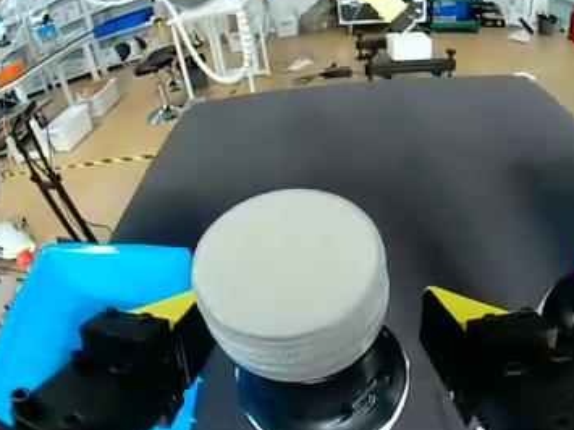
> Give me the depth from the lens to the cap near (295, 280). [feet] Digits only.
0.2
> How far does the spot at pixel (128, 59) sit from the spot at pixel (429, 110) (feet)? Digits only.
8.3
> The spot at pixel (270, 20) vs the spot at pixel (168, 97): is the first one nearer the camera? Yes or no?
No
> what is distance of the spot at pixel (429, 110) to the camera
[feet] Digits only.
1.5
